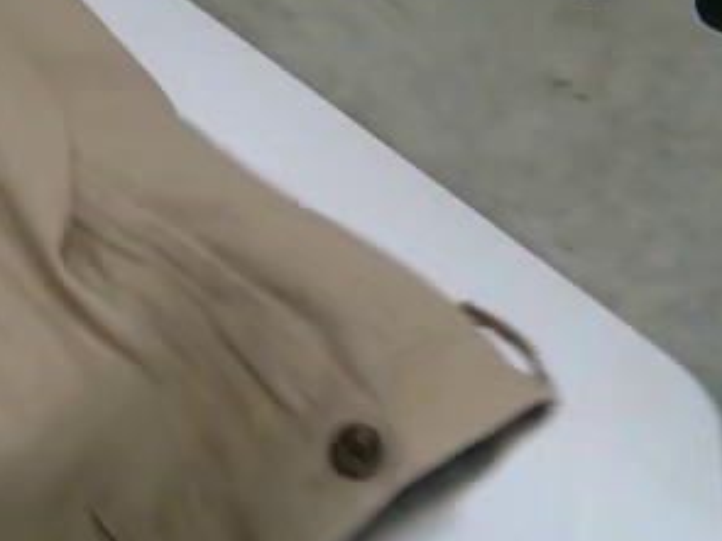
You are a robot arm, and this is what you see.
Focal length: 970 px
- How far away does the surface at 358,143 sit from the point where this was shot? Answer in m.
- About 0.69m.
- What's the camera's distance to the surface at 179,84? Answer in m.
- I'd say 0.62m.
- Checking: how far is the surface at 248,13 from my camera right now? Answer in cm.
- Depth: 70cm.
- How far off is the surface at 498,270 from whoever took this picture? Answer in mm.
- About 687mm from the camera.
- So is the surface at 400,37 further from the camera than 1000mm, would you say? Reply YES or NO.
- NO
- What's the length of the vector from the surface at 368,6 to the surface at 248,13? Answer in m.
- I'd say 0.09m.
